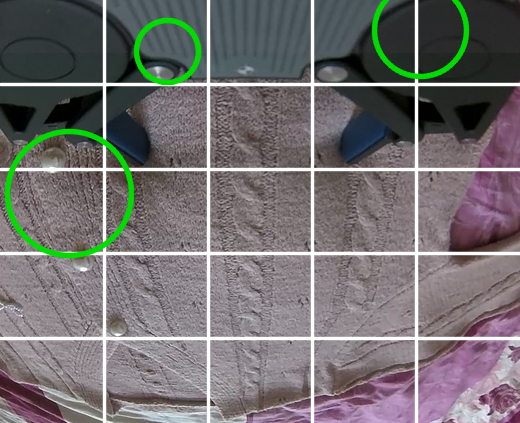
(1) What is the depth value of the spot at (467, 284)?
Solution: 205 millimetres
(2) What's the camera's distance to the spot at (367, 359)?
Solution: 260 millimetres
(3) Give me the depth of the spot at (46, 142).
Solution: 123 millimetres
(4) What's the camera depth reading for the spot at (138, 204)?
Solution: 151 millimetres
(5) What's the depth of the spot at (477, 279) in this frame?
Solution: 203 millimetres
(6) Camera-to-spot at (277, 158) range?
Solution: 143 millimetres
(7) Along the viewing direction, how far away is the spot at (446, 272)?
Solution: 184 millimetres
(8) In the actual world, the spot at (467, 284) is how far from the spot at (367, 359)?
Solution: 125 millimetres
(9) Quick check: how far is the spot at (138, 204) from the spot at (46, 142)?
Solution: 63 millimetres
